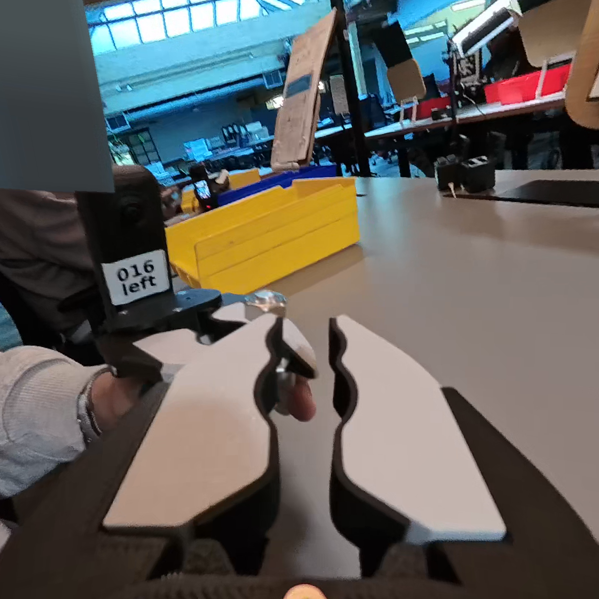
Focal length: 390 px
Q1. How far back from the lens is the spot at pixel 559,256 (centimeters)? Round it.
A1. The camera is 44 centimeters from the spot at pixel 559,256.

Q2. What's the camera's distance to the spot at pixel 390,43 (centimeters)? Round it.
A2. 268 centimeters, roughly.

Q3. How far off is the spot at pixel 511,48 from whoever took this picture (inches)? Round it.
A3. The camera is 104 inches from the spot at pixel 511,48.

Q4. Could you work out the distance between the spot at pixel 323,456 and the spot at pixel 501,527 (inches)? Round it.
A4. I get 9 inches.

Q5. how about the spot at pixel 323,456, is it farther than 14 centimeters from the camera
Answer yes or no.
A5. yes

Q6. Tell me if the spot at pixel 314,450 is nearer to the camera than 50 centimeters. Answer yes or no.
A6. yes

